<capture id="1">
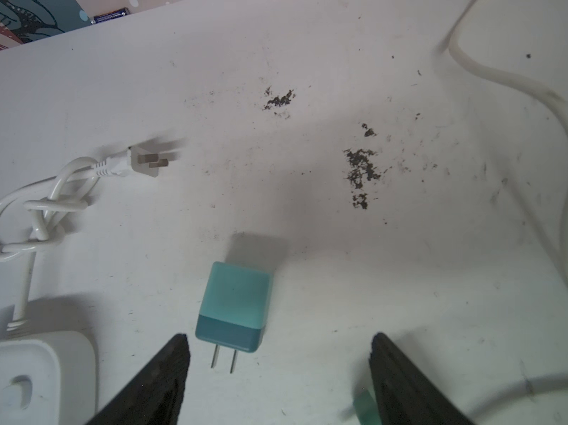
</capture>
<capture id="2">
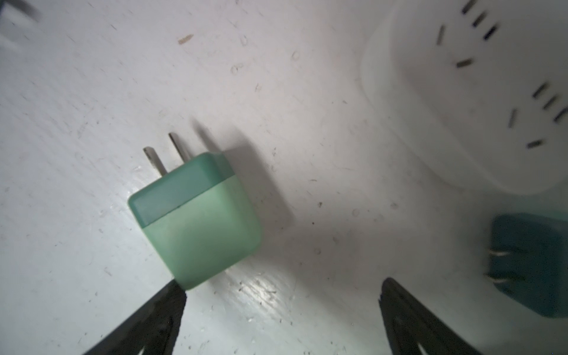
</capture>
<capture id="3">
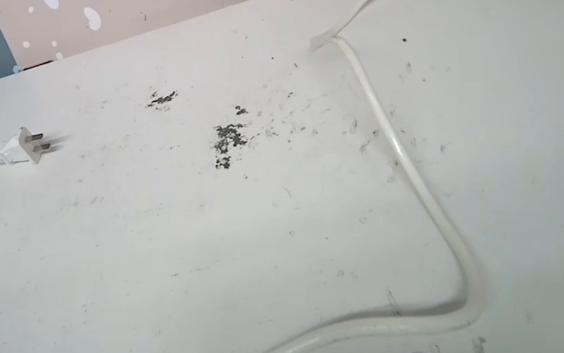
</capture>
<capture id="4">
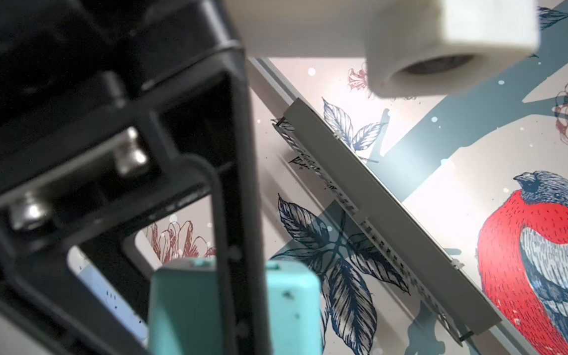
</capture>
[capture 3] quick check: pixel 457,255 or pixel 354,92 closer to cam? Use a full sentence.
When pixel 457,255 and pixel 354,92 are compared by distance to the camera, the closer is pixel 457,255.
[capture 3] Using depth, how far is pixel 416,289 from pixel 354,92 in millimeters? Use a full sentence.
Between pixel 416,289 and pixel 354,92, the distance is 156 millimeters.
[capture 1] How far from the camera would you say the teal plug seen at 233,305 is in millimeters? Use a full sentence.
The camera sees the teal plug seen at 233,305 at a depth of 150 millimeters.
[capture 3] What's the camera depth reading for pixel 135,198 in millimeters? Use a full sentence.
From the look of it, pixel 135,198 is 323 millimeters from the camera.
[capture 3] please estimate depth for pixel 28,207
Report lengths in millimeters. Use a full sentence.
The estimated depth of pixel 28,207 from the camera is 332 millimeters.
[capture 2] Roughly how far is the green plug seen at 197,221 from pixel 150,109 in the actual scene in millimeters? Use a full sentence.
Measured in 3D, the distance from the green plug seen at 197,221 to pixel 150,109 is 62 millimeters.
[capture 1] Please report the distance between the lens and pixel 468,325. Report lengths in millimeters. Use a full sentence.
The camera depth at pixel 468,325 is 160 millimeters.
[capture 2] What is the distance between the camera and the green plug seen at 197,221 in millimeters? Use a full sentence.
The green plug seen at 197,221 sits 80 millimeters from the camera.
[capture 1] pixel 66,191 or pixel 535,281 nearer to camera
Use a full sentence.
Pixel 66,191 and pixel 535,281 differ in depth, and the closer of them is pixel 535,281.
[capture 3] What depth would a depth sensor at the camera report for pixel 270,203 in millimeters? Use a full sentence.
The estimated depth of pixel 270,203 from the camera is 305 millimeters.
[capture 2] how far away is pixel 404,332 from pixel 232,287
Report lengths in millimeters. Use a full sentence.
The segment joining pixel 232,287 and pixel 404,332 has a length of 83 millimeters.
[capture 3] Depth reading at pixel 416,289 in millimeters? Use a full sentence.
The range from the camera to pixel 416,289 is 257 millimeters.
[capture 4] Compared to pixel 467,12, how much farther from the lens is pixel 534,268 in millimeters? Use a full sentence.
The camera's distance to pixel 534,268 is greater than its distance to pixel 467,12 by 551 millimeters.
